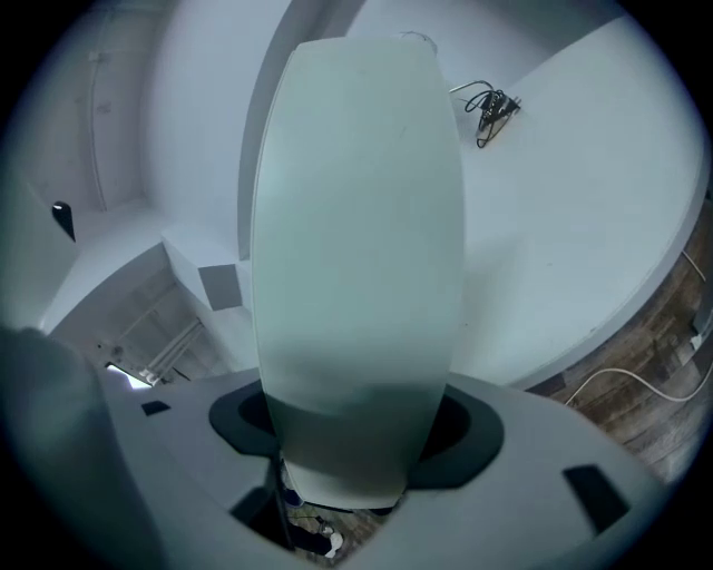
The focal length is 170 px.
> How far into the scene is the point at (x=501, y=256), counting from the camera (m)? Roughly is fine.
about 0.49 m
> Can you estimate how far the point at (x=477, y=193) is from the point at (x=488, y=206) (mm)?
about 58 mm
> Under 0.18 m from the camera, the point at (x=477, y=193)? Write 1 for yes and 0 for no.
0
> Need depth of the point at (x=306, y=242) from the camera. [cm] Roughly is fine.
about 5 cm
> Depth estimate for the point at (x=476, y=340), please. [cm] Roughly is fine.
about 64 cm
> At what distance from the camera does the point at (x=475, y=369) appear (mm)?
about 528 mm
